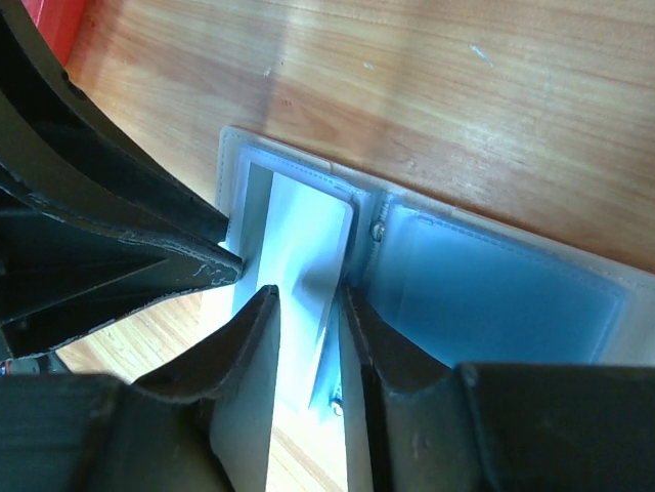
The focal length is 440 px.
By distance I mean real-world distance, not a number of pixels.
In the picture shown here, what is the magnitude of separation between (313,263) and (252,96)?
68mm

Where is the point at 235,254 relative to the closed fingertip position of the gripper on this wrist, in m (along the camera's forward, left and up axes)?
(0.027, 0.024, 0.014)

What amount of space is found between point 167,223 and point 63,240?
2.9cm

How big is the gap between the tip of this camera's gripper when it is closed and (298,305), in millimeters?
12

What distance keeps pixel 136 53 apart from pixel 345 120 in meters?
0.125

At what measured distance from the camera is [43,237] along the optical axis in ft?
0.380

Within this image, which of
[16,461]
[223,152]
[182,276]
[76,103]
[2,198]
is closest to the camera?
[16,461]

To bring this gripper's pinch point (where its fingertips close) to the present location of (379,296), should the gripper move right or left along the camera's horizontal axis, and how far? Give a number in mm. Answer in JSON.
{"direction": "right", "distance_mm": 29}

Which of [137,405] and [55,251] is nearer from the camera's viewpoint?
[137,405]

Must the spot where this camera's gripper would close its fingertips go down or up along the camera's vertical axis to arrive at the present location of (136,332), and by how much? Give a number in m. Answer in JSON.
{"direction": "down", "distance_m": 0.036}

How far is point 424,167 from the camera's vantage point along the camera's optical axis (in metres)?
0.129

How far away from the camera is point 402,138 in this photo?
0.430 feet

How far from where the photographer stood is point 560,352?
0.115 metres

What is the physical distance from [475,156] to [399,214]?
0.027 m

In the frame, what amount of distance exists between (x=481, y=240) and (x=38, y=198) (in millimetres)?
109

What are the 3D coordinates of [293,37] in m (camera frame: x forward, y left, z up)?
(0.147, 0.012, 0.070)

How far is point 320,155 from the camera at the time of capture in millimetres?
151

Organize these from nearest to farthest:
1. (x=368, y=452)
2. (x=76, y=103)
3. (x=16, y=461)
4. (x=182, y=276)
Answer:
(x=16, y=461) → (x=368, y=452) → (x=76, y=103) → (x=182, y=276)

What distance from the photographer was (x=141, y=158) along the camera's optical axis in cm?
14.0

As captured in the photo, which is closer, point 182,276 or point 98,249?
point 98,249

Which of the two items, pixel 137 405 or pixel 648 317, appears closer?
pixel 137 405

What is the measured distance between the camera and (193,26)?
175mm

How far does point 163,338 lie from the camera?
9.67 inches

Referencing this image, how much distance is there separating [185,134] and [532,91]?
14.2 cm

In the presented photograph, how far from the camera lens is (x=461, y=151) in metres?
0.122

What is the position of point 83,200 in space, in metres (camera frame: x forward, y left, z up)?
(0.106, 0.060, 0.011)

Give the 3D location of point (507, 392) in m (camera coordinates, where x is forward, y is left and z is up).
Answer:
(0.033, -0.013, -0.011)
